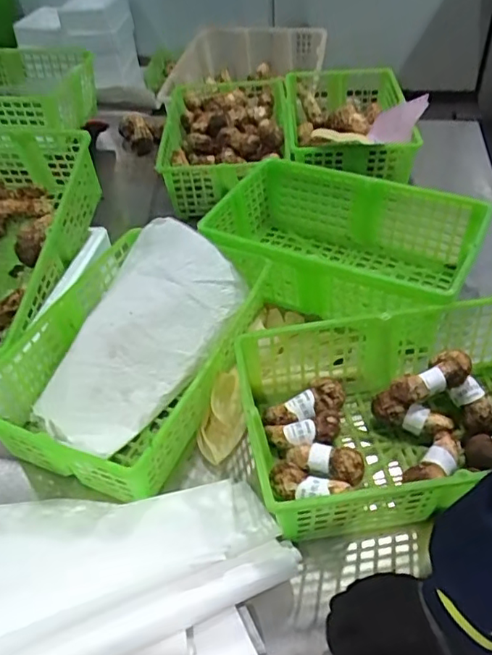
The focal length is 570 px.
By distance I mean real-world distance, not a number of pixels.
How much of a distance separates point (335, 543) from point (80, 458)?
0.259 m

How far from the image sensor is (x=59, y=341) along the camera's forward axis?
68.1 cm

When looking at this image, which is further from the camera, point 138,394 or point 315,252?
point 315,252

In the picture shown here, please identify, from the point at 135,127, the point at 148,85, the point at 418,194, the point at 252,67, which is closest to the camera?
the point at 418,194

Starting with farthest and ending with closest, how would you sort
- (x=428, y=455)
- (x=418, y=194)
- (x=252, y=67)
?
(x=252, y=67) > (x=418, y=194) > (x=428, y=455)

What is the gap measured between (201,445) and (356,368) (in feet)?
0.667

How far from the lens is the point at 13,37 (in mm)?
2001

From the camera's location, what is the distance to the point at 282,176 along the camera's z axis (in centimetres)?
87.0

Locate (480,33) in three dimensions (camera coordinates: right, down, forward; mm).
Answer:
(1008, -1263, 2512)

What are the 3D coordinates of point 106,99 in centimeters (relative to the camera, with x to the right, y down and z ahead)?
(-46.5, -76.2, 192.8)

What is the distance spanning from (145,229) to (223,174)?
0.610 ft

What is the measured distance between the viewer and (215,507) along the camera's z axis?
0.550 meters

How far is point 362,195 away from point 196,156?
0.334 m

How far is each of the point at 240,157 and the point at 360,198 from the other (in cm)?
22.0

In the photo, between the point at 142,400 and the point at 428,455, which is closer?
the point at 428,455

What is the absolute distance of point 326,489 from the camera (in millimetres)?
535

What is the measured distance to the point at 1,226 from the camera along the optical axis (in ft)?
2.624

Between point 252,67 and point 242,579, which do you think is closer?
point 242,579

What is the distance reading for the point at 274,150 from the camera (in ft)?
3.091

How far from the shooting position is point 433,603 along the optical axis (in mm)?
473

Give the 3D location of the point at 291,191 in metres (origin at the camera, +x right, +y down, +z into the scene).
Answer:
(0.070, -0.208, 0.884)

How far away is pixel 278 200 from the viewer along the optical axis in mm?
886

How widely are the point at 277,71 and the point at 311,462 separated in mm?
1230
